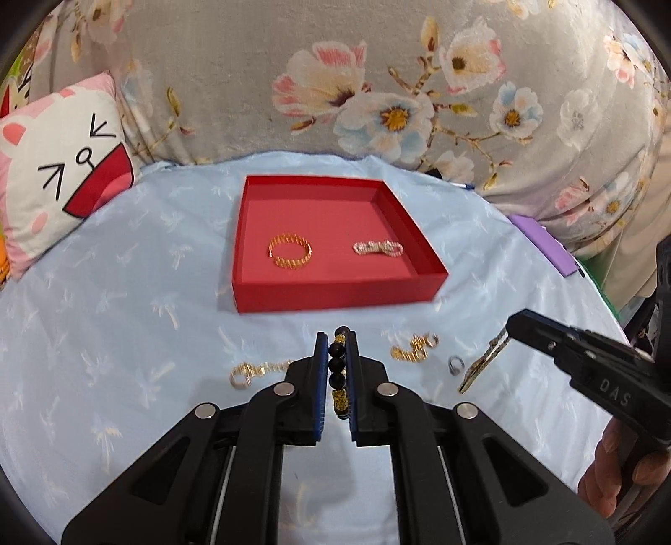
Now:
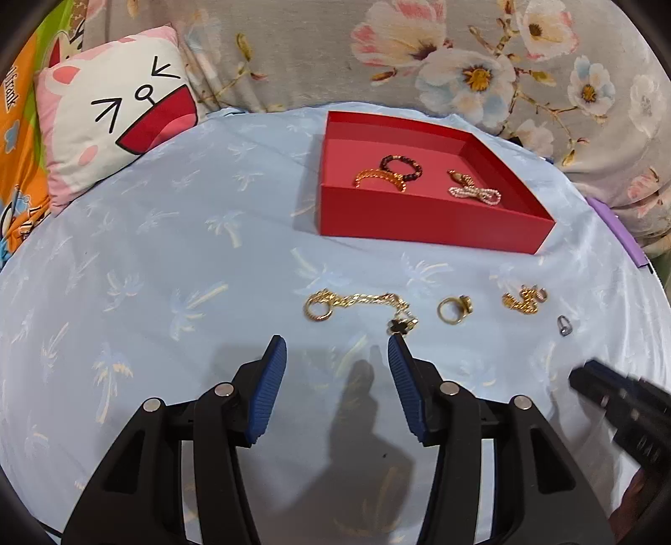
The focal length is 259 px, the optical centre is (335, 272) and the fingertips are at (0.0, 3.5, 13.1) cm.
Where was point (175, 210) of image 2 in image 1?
[123, 291]
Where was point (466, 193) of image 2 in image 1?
[368, 249]
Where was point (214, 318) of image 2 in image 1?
[171, 389]
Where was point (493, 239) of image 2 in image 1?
[389, 296]
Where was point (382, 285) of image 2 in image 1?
[286, 354]
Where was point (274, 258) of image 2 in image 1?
[205, 338]
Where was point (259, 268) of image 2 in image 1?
[195, 347]
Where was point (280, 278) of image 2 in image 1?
[211, 355]
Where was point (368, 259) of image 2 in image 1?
[276, 333]
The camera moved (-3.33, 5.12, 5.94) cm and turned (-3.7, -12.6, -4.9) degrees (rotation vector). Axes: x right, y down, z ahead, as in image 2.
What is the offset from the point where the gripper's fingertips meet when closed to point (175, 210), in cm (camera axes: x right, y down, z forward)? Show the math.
Same point in image 1: (123, 291)
Lens distortion: too large to triangulate
Depth by eye ~ 23.1 cm
Right of the camera ~ -17.1 cm
Down from the camera ~ -6.6 cm
From the fingertips = (right, down, depth) - fingertips = (-17.1, -6.6, 23.1) - (0.0, 3.5, 13.1) = (-17.1, -10.1, 10.0) cm
Between the fingers? no
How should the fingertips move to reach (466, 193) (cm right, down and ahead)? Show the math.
Same point in image 1: (368, 249)
Lens distortion: too large to triangulate
Depth by eye ~ 28.1 cm
Right of the camera ~ 16.2 cm
Down from the camera ~ -9.9 cm
From the fingertips = (right, down, depth) - fingertips = (16.2, -9.9, 28.1) - (0.0, 3.5, 13.1) = (16.2, -13.4, 15.0) cm
Between the fingers? no
